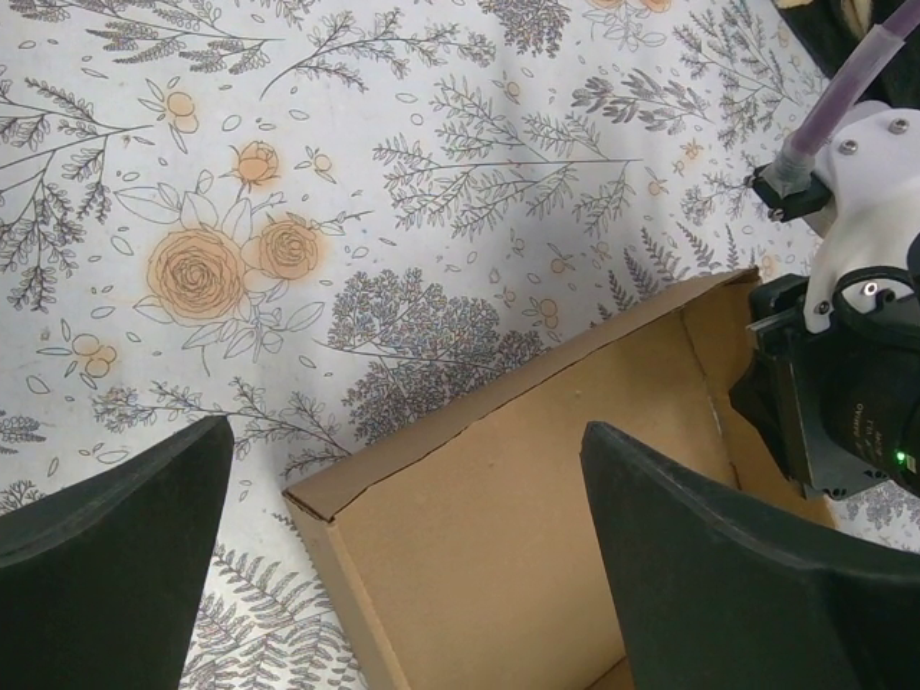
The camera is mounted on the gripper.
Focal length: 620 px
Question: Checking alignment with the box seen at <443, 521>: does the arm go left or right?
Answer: right

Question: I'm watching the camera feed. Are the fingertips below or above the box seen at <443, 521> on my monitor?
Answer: above

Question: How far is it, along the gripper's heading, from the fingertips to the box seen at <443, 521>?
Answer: 4.8cm

